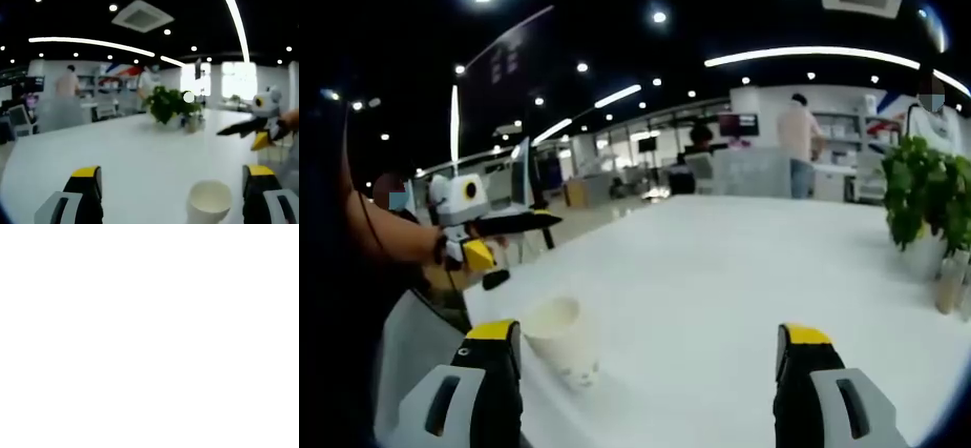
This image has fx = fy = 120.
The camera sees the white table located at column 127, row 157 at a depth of 48.2 centimetres.
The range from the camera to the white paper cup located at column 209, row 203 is 12.7 centimetres.
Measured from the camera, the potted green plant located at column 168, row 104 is 71.6 centimetres away.
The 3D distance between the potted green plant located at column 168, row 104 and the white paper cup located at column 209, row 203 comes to 61.6 centimetres.
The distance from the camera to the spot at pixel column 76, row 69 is 424.2 centimetres.
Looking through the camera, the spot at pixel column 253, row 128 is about 24.0 centimetres away.
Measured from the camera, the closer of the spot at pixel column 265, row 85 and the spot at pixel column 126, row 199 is the spot at pixel column 126, row 199.
